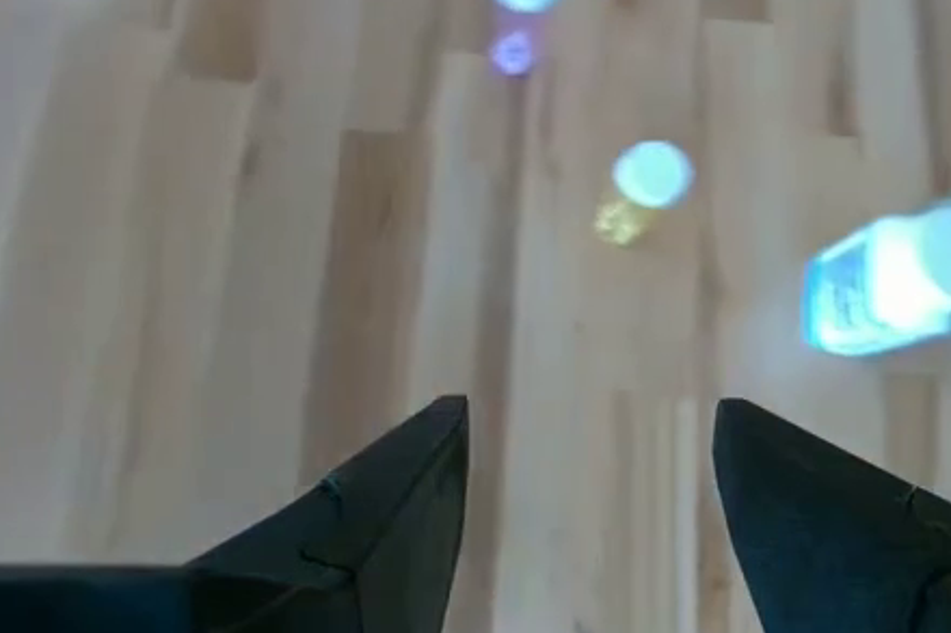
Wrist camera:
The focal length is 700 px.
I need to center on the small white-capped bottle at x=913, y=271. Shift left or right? right
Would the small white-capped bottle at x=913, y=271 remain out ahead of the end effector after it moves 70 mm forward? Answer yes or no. yes
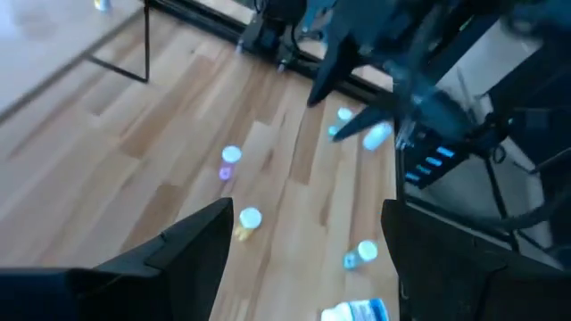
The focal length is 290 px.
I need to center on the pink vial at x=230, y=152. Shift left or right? left
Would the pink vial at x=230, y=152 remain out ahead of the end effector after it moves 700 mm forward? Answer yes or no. no
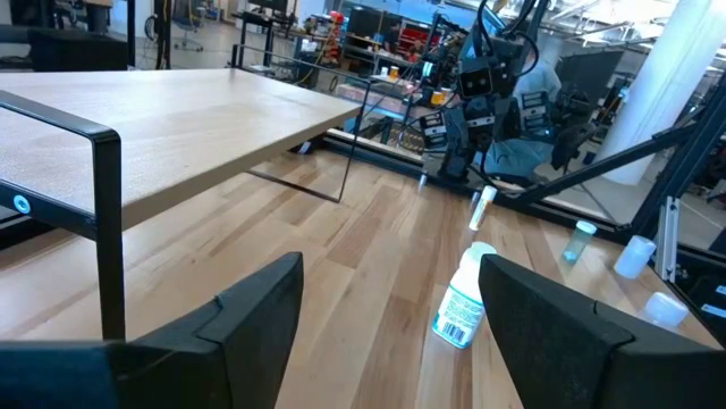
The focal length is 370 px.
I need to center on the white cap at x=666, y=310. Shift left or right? right
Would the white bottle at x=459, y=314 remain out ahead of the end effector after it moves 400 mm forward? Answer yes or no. no
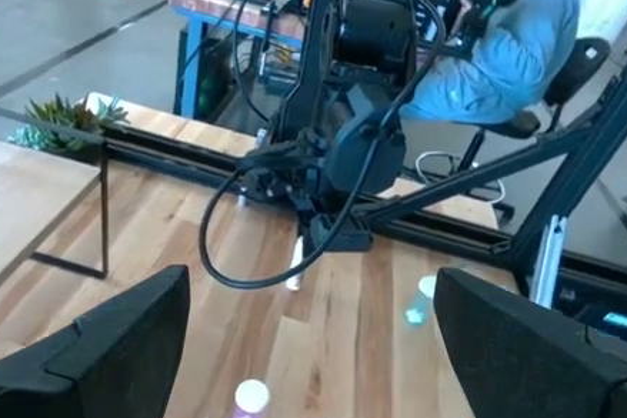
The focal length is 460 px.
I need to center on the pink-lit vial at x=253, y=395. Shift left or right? left
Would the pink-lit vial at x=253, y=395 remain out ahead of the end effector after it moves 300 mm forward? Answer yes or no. no
